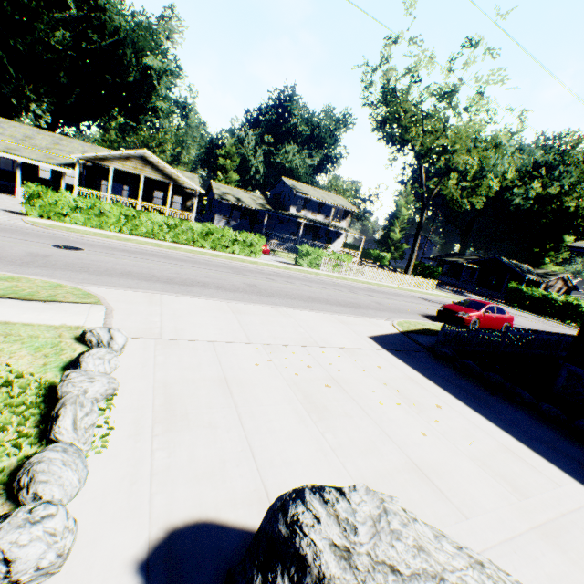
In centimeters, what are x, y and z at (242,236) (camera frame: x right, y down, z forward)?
(-382, -425, 2245)

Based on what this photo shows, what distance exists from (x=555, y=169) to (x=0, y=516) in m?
91.4

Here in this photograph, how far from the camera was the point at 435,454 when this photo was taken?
16.1 ft

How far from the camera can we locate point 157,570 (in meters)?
2.50

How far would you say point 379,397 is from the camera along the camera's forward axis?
6375mm

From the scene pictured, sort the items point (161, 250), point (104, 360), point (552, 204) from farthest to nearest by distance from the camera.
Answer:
point (552, 204) > point (161, 250) > point (104, 360)

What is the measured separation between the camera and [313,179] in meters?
57.2

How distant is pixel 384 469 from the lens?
14.1 ft

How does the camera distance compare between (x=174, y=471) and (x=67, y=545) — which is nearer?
(x=67, y=545)

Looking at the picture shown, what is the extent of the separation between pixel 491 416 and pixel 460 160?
26.2 meters

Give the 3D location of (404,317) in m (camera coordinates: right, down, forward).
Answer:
(6.02, 1.34, 15.61)

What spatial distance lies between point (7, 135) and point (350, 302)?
34547mm

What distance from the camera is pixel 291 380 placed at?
20.3ft

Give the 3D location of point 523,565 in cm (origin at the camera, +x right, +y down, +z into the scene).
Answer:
(266, 314, 336)

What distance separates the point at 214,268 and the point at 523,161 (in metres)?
86.3

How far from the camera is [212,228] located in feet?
70.7

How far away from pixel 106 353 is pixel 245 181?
221ft

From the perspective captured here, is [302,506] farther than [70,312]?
No

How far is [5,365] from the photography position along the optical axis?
4.52 m

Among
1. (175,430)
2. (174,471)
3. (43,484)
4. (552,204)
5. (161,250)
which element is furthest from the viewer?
(552,204)

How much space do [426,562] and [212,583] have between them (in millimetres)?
1834

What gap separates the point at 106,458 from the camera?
3400 mm
